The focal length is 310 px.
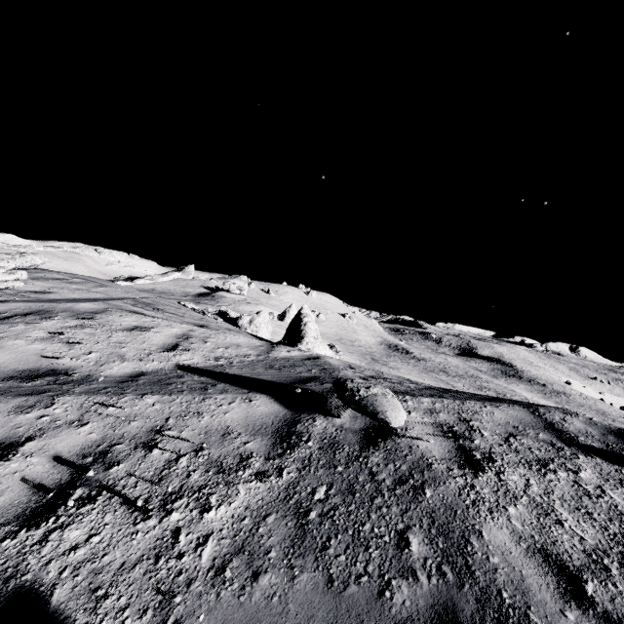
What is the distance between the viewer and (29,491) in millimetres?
2801

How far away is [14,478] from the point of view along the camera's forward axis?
291 centimetres

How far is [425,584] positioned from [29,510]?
324 cm

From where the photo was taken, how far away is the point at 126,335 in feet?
21.8

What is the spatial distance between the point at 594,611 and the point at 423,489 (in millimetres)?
1280

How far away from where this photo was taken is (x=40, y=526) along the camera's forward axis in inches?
99.5

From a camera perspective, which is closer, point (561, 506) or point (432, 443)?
point (561, 506)

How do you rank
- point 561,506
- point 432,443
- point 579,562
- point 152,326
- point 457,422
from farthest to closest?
point 152,326 > point 457,422 > point 432,443 > point 561,506 > point 579,562

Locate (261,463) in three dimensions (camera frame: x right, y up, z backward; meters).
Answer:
(-0.55, -1.65, -3.40)

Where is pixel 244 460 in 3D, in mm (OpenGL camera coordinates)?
(-740, -1624, -3408)

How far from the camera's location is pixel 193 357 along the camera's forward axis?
6609 mm

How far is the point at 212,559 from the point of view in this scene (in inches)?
96.2

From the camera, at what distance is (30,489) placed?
9.25 feet

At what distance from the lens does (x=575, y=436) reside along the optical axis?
4699 mm

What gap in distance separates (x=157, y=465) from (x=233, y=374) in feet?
8.58

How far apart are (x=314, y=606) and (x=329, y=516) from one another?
726mm

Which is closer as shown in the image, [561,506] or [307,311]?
[561,506]

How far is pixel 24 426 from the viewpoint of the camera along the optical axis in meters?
3.53

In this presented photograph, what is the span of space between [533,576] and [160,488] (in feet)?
10.3

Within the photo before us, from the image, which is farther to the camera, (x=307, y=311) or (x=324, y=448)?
(x=307, y=311)

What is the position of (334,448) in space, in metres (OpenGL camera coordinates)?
(0.27, -1.63, -3.71)

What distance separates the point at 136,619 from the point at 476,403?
517 centimetres

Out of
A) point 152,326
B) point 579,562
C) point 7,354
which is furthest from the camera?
point 152,326
